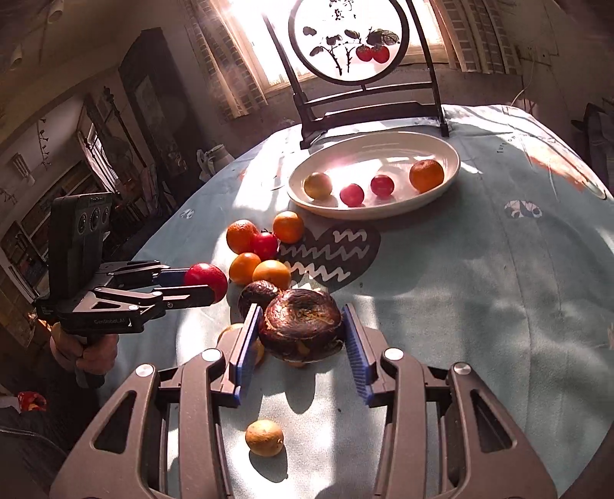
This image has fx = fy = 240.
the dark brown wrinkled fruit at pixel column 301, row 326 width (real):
4 cm
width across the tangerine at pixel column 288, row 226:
4 cm
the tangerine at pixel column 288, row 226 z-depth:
28 cm
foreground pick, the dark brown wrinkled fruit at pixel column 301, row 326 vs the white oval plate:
The dark brown wrinkled fruit
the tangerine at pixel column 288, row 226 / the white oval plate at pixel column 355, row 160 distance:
21 cm
